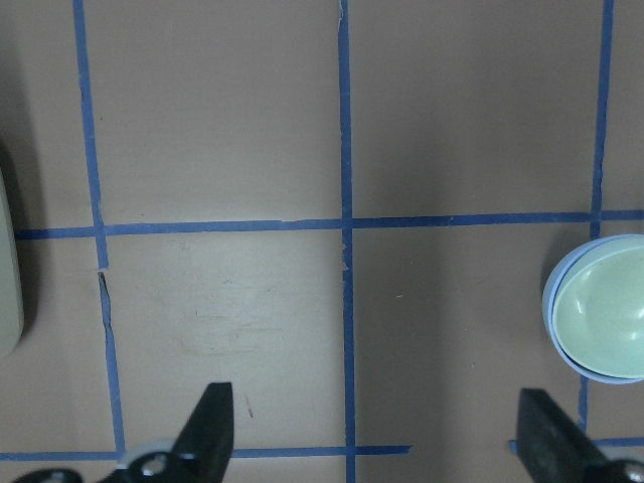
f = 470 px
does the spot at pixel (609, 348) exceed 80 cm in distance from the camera Nope.
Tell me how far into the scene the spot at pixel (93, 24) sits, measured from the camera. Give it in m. 0.432 m.
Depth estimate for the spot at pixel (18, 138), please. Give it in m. 0.448 m.
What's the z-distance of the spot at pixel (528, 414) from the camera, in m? 0.139 m.
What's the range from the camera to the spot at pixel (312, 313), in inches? 18.6 in.
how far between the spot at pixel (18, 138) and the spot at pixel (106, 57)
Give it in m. 0.117 m.
